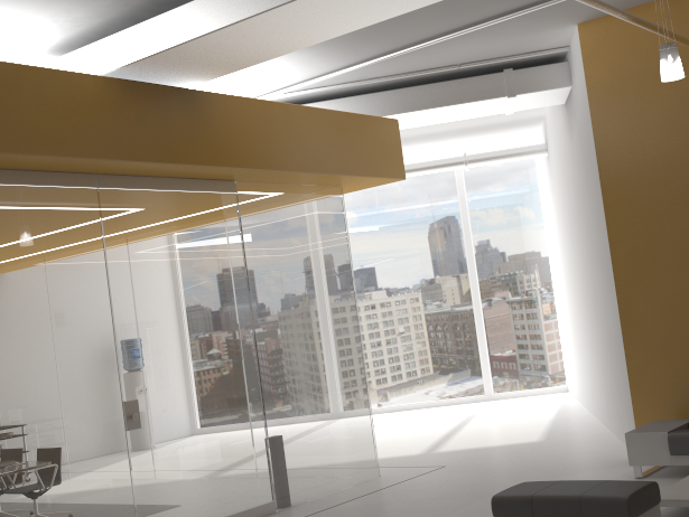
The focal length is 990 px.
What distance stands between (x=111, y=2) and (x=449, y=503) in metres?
5.22

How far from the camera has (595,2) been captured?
714 cm

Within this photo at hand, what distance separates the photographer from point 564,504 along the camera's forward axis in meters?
6.59

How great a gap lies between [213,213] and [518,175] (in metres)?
9.95

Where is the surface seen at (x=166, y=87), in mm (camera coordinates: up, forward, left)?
(1478, 8606, 1543)

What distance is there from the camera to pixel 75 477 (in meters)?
7.88

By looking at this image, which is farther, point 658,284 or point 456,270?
point 456,270

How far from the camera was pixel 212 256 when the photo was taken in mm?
9455

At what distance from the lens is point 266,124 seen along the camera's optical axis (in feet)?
31.4

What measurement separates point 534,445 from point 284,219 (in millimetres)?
4221

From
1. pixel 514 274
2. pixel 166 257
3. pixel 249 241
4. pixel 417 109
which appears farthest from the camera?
pixel 514 274

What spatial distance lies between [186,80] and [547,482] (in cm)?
457

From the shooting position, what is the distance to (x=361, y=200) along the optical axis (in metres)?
18.7

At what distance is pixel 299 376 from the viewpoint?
1019 cm

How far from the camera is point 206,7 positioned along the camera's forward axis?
295 inches

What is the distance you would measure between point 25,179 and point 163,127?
4.14ft

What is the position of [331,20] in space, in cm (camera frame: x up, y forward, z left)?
(180, 755, 10)

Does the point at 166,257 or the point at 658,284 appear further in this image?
the point at 658,284

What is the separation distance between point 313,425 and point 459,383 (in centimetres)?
847

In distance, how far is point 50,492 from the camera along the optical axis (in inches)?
303

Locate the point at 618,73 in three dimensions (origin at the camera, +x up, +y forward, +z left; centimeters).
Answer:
(187, 1010, -277)

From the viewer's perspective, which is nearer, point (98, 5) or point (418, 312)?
point (98, 5)

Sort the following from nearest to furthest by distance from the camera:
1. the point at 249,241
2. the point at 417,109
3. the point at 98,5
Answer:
the point at 98,5, the point at 249,241, the point at 417,109
